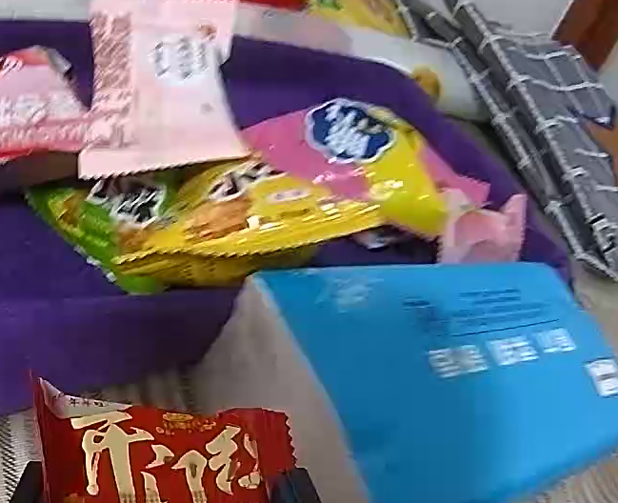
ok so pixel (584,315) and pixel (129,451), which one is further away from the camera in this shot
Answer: pixel (584,315)
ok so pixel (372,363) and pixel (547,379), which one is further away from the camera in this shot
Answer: pixel (547,379)
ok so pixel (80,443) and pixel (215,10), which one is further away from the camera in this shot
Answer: pixel (215,10)
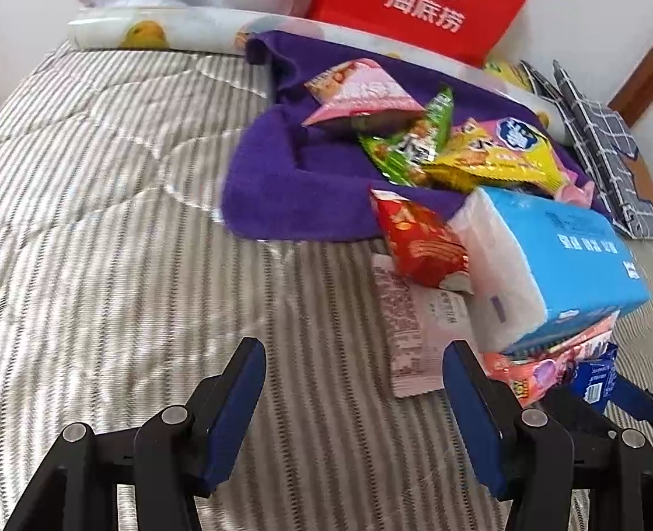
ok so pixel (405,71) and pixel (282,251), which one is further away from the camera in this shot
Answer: pixel (405,71)
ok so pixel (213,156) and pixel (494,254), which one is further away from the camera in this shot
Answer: pixel (213,156)
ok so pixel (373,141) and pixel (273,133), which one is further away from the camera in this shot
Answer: pixel (373,141)
